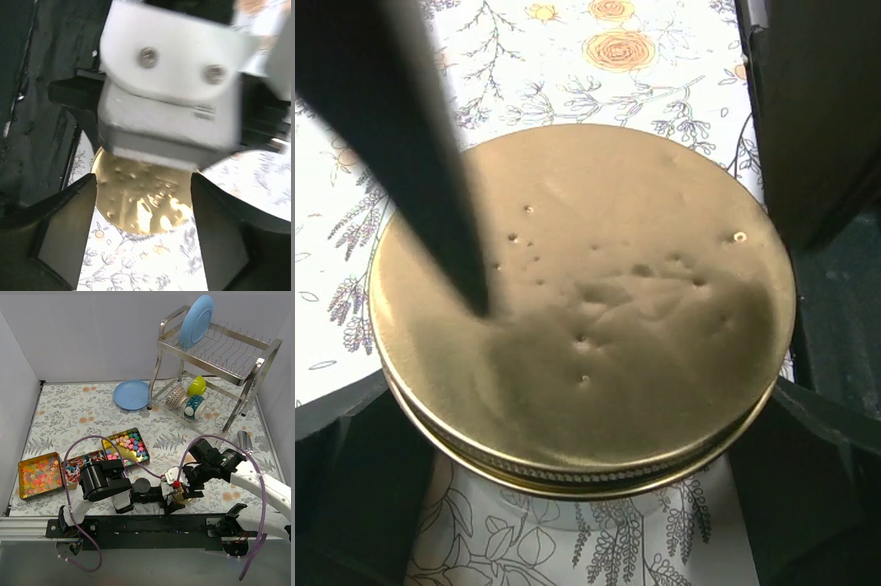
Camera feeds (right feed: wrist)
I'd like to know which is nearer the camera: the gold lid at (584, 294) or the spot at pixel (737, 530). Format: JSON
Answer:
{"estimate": "gold lid at (584, 294)"}
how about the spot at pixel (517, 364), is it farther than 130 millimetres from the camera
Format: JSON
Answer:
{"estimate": false}
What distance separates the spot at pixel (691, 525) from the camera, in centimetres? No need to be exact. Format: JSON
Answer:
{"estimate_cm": 12}
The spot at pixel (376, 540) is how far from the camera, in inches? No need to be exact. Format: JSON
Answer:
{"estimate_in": 4}
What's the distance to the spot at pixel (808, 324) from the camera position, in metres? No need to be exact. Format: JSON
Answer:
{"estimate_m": 0.15}
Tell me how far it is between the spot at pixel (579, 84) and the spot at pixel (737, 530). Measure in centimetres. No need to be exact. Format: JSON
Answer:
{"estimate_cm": 18}
